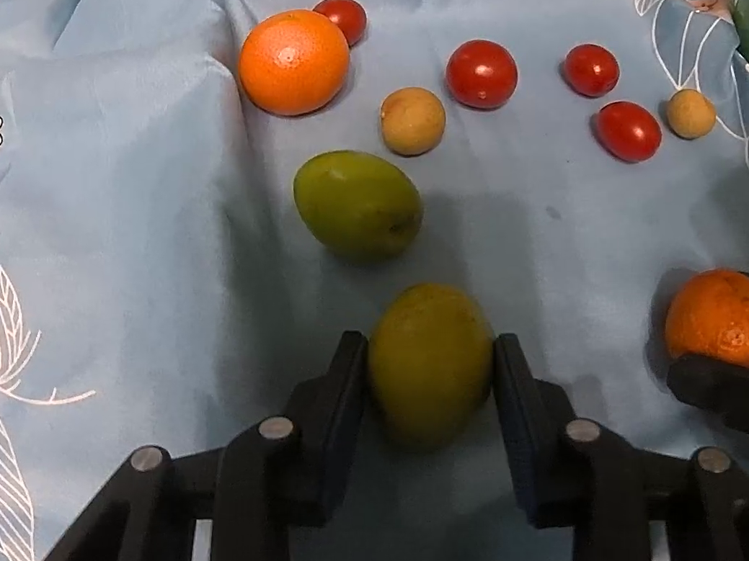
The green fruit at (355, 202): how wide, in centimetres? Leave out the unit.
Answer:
4.1
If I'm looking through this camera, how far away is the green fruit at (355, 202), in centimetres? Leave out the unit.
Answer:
12.5
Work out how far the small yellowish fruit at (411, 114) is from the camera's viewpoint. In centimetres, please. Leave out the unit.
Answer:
15.6
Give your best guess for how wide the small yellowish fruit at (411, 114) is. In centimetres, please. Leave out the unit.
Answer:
2.4
